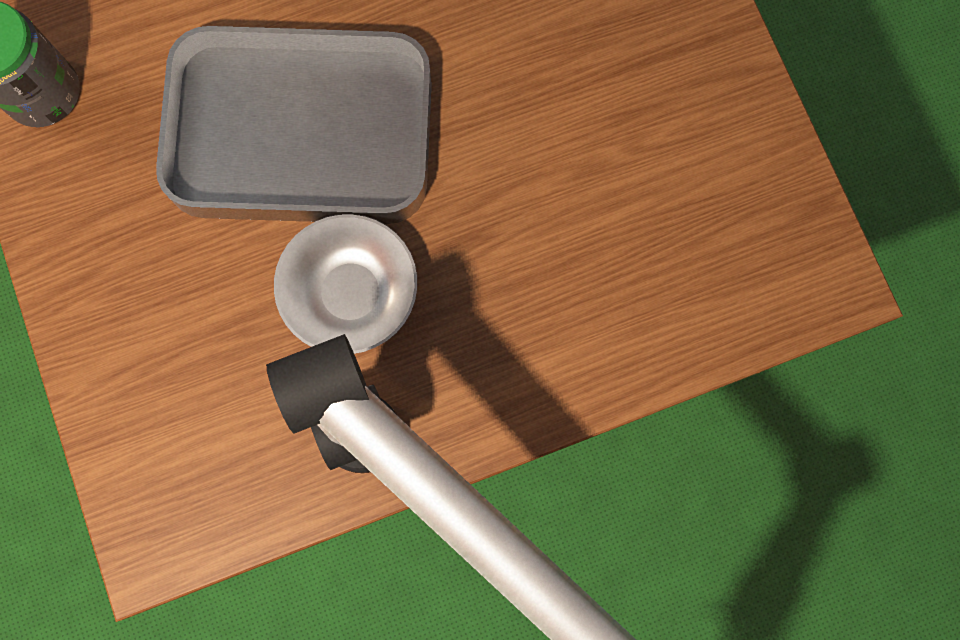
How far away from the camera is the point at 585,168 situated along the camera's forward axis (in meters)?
1.121

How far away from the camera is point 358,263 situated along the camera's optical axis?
1095 mm

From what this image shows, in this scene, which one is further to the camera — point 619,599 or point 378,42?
point 619,599

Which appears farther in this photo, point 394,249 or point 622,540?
point 622,540

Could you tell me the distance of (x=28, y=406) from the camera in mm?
1760

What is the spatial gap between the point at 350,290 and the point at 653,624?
3.024 ft

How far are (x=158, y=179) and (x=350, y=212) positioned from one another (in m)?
0.209

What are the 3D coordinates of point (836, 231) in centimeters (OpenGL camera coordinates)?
(39.4, 9.8, -110.8)

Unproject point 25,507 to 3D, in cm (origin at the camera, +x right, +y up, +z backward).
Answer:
(-78.2, -32.3, -172.7)

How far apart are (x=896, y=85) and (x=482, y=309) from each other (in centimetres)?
118.4

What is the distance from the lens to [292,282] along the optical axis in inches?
42.26

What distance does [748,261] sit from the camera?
1.101 meters

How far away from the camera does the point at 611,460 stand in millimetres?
1745

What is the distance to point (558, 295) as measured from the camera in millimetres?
1094

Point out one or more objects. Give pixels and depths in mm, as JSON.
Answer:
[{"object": "bowl", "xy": [345, 282], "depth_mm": 1092}]

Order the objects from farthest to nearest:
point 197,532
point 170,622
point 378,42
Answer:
1. point 170,622
2. point 378,42
3. point 197,532

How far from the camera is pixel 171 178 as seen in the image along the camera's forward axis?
43.67 inches

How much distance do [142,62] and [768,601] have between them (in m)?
1.291
